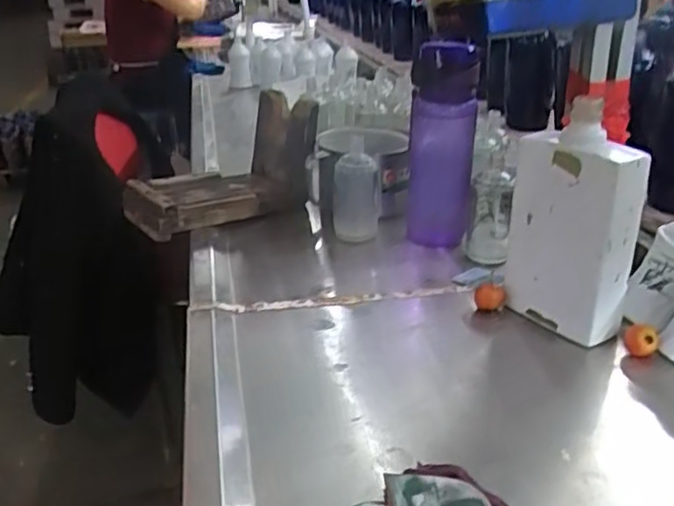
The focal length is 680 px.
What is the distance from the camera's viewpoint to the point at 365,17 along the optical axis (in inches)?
96.41

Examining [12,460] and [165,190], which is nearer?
[165,190]

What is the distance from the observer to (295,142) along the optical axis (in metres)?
0.94

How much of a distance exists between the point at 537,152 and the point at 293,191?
1.283 feet

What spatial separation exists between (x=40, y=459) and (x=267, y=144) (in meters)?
1.00

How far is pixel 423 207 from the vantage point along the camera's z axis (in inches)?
33.30

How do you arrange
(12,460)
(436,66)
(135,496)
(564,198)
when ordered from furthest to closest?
(12,460)
(135,496)
(436,66)
(564,198)

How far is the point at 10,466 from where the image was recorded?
1.52 metres

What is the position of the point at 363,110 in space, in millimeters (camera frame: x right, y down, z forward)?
(44, -234, 1121)

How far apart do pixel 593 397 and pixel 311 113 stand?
0.49 metres

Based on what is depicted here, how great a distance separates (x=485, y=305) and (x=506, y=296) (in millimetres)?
26

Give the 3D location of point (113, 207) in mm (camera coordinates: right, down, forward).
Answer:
(-409, -84, 1244)

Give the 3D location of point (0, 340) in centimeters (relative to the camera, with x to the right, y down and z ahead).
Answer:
(-93.6, 24.2, 189.4)

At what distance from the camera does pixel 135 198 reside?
868mm

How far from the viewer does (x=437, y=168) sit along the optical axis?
0.82 meters

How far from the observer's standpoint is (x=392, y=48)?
7.145ft

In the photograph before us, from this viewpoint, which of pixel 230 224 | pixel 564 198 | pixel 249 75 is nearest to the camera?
pixel 564 198

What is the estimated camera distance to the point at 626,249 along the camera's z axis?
59.6cm

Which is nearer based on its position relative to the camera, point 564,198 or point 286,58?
point 564,198

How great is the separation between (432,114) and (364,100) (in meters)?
0.36

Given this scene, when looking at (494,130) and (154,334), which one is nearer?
(494,130)

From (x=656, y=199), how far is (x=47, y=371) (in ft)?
3.66

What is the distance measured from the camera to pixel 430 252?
804 millimetres
